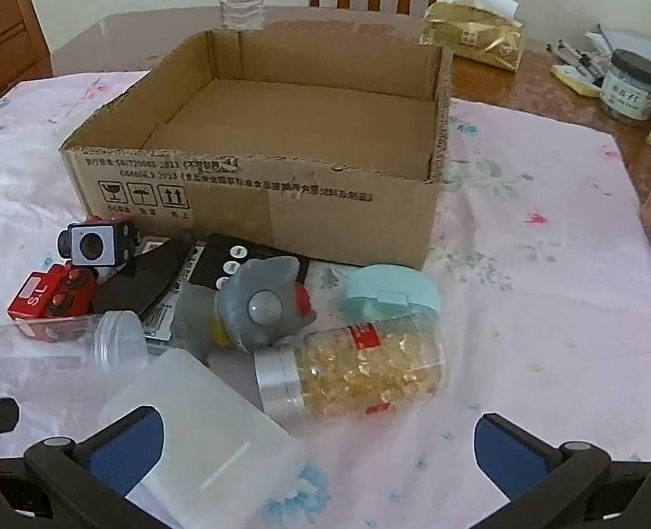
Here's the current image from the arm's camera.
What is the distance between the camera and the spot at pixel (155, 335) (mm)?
271 mm
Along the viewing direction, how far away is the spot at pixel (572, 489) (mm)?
68 mm
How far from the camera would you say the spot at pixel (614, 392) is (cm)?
25 cm
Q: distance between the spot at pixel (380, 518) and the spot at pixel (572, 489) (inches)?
7 in
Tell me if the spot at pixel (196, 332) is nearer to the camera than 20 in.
Yes
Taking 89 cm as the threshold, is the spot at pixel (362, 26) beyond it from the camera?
No
